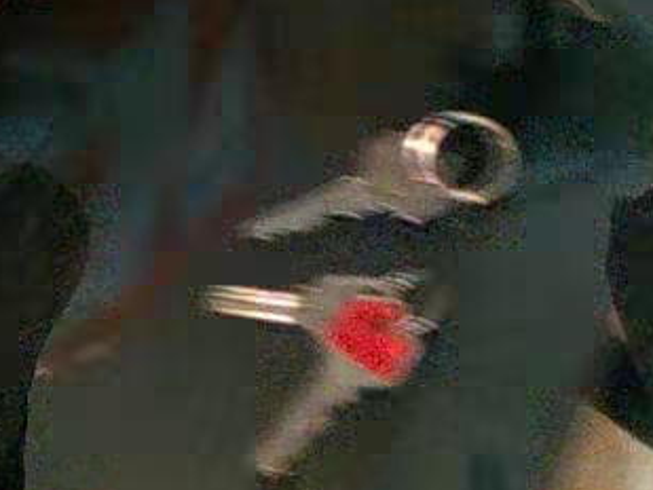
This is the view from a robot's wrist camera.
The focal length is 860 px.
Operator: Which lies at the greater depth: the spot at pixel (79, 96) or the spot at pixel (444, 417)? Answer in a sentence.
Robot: The spot at pixel (79, 96) is the farther one.
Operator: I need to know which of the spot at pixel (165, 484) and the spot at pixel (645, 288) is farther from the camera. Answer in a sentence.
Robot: The spot at pixel (165, 484) is the more distant one.
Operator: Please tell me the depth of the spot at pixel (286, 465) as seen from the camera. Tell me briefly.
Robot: Depth: 8.8 inches.
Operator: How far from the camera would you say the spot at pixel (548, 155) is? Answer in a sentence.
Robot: The camera is 9.6 inches from the spot at pixel (548, 155).
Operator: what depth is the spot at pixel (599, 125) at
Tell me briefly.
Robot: Around 9.7 inches.
